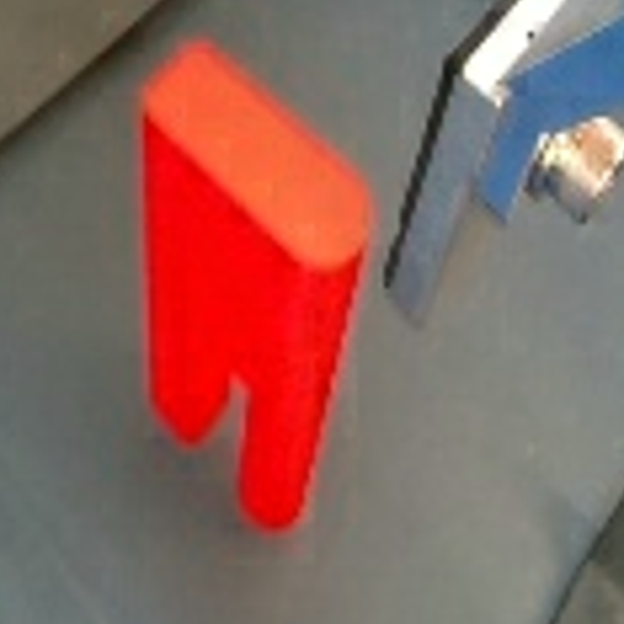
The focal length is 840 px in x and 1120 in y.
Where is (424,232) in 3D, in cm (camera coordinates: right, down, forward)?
(1.7, -0.9, 13.3)

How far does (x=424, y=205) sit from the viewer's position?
5.15 inches

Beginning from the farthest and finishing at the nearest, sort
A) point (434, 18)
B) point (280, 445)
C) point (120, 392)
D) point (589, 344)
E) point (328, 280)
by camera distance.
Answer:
point (434, 18), point (589, 344), point (120, 392), point (280, 445), point (328, 280)

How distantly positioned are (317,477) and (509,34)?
158 millimetres

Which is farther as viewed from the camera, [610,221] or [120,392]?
[610,221]

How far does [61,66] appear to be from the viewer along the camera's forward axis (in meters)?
0.292

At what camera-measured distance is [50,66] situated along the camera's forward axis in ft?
0.949

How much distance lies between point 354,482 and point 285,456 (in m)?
0.047

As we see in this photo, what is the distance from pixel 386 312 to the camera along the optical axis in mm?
282

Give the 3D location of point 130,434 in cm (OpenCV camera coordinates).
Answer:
(-5.5, 2.8, 25.0)

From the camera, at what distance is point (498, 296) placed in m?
0.291

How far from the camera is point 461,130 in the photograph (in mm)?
117

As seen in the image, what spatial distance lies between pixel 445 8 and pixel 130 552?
21.0cm

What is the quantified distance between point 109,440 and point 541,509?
12.8 cm

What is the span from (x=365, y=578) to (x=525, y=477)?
0.183 feet

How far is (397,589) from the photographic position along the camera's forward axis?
0.801 ft

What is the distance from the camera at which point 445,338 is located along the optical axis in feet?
0.922

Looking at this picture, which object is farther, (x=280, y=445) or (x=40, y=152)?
(x=40, y=152)

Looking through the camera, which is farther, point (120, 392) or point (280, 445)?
point (120, 392)

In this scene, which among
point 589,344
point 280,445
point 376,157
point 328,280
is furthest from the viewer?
point 376,157

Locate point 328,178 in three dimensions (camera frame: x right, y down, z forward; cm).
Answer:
(0.3, -2.0, 17.1)

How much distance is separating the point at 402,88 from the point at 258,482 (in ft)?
0.480

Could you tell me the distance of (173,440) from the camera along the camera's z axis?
9.92 inches
